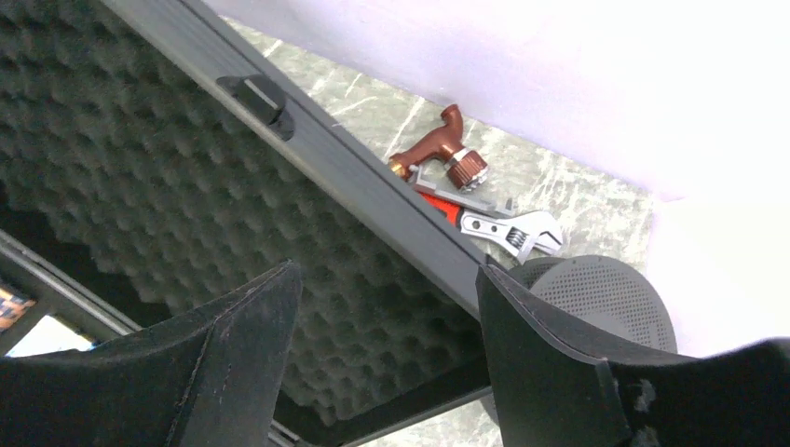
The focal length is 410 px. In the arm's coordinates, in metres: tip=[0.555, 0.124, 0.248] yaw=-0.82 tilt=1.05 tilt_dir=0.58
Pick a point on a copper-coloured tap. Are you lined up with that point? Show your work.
Copper-coloured tap: pixel (440, 144)
Spot straight below the gripper: (355, 276)
Gap right in the picture ≈ 0.107 m
Gap up in the picture ≈ 0.134 m
Picture right, in the arm's axes = (cos(yaw), sin(yaw)) = (cos(-0.82), sin(-0.82)) = (0.682, -0.731)
Picture up, in the arm's axes = (-sin(yaw), cos(yaw)) = (0.731, 0.682)
Move = gap right × picture right + gap up × picture up = 0.107 × (0.682, -0.731) + 0.134 × (0.731, 0.682) = (0.171, 0.013) m
Target = tip + move = (0.555, 0.124) + (0.171, 0.013) = (0.726, 0.137) m
Distance to move = √(0.171² + 0.013²) = 0.171 m
Lined up (within 0.02 m)? 0.171 ≥ 0.02, so no
